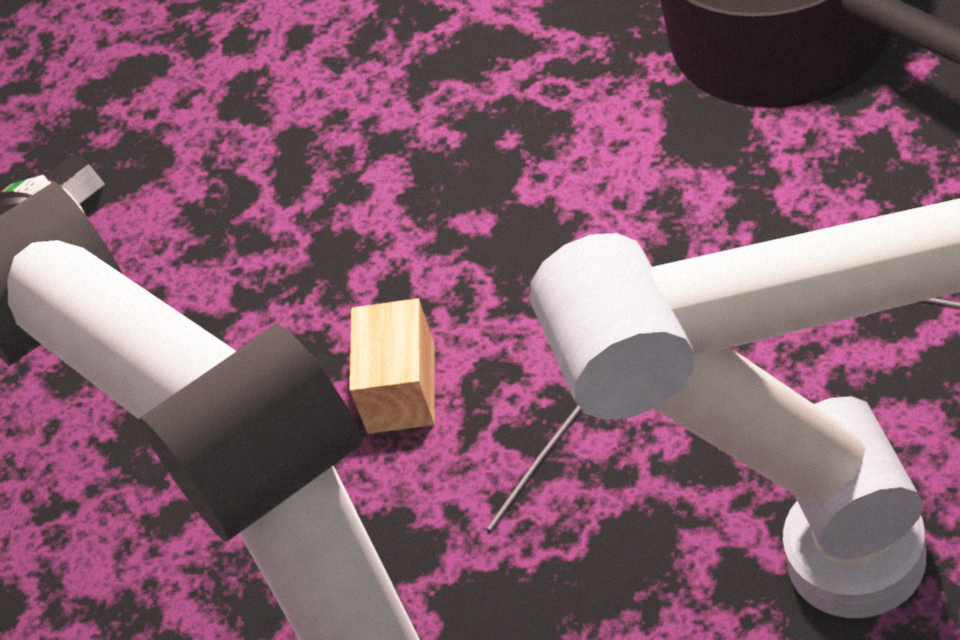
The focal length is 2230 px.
Q: How far does the block at x=392, y=366 lie from the point of view of this shot, in meters?
A: ~1.5 meters.
Q: Need depth of the point at x=19, y=431 from the camera. (Unit: meters)
A: ~1.6 meters.
Q: For this image, determine the depth of the point at x=257, y=28. (Unit: meters)
A: ~1.8 meters.
Q: Estimate the distance between the camera and the point at x=322, y=74. (Unit: meters)
A: ~1.7 meters.
Q: Depth reading at the point at x=891, y=316, in meters?
A: ~1.5 meters.
Q: Kindly provide the distance between the block at x=392, y=366 and the point at x=322, y=74. (Unit: meters)
A: ~0.3 meters.
